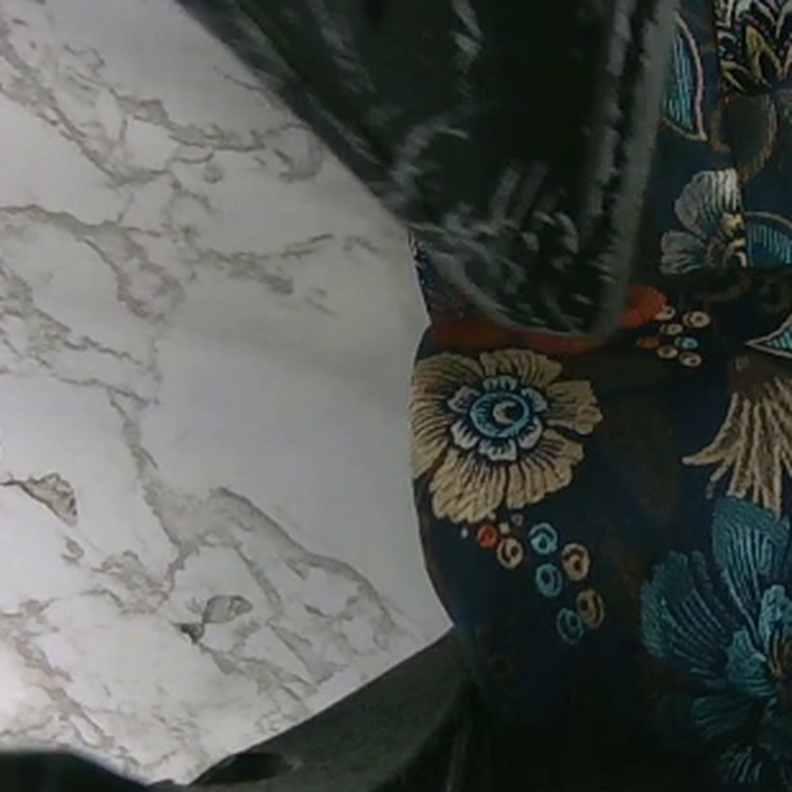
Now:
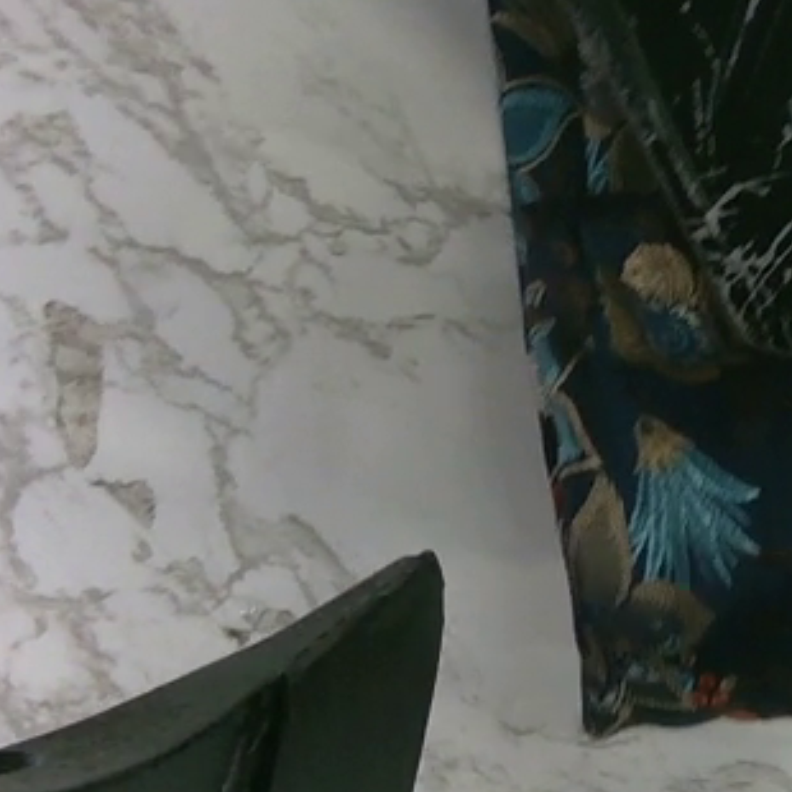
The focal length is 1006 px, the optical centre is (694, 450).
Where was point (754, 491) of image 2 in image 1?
moved
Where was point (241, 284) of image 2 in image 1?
[115, 234]
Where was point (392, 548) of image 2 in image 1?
[343, 509]
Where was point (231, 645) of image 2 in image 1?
[186, 644]
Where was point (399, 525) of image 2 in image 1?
[342, 480]
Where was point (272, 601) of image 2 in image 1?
[220, 588]
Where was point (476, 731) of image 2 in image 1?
hidden
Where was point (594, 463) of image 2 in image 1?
moved
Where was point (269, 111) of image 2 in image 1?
[105, 28]
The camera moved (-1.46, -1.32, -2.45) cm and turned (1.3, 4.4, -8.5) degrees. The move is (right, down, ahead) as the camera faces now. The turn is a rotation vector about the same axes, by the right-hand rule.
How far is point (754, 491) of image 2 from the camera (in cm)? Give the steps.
Match in image 1: it moved, so can't triangulate
Depth: about 11.7 cm
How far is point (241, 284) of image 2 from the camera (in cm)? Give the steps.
Match in image 1: (115, 234)
Lens distortion: too large to triangulate
Depth: about 15.9 cm
